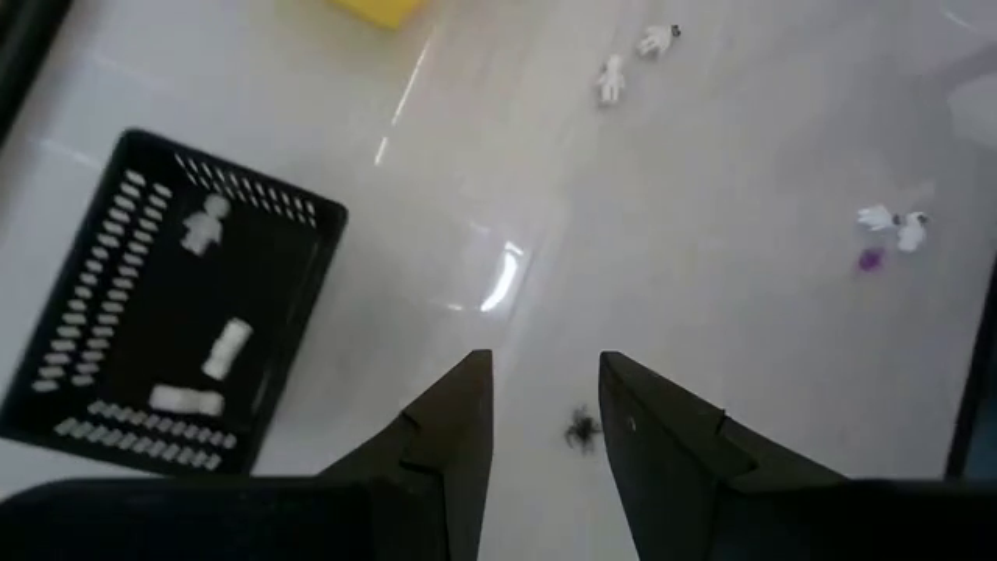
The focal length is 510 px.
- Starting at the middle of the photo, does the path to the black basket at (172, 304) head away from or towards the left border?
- Towards
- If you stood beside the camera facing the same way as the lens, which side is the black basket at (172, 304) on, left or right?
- Left
